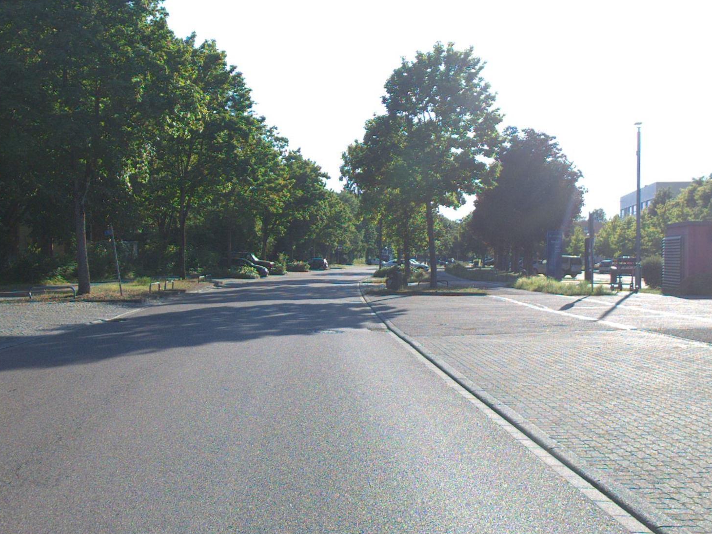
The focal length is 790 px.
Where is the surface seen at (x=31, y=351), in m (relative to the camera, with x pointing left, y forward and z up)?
(5.60, 13.38, -1.40)

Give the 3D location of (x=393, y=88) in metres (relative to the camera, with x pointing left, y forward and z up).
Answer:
(-1.66, 35.36, 7.64)

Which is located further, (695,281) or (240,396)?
(695,281)

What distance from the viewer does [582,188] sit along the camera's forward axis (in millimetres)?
65537

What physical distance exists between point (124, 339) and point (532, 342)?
7892mm

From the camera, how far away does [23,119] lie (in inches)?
941

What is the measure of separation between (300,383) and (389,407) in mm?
1738

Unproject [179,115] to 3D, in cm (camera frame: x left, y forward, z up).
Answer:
(614, 2716, 504)

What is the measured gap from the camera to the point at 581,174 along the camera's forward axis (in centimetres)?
6484

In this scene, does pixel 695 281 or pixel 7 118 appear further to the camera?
pixel 695 281

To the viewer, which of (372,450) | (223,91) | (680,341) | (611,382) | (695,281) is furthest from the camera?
(223,91)

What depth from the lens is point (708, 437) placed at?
6986mm

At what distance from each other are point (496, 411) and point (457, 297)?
21.9 metres

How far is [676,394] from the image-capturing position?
9.11 metres

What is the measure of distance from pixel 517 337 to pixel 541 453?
971 centimetres

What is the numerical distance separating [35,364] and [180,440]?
6005mm

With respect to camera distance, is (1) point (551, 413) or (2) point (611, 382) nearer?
(1) point (551, 413)

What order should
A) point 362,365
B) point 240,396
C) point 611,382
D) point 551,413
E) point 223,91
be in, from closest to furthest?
1. point 551,413
2. point 240,396
3. point 611,382
4. point 362,365
5. point 223,91

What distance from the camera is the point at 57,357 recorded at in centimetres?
1250

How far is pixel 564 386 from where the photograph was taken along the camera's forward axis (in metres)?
9.87

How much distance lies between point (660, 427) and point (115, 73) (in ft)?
71.0

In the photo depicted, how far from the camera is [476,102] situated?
1371 inches

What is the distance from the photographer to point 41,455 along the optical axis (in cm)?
606
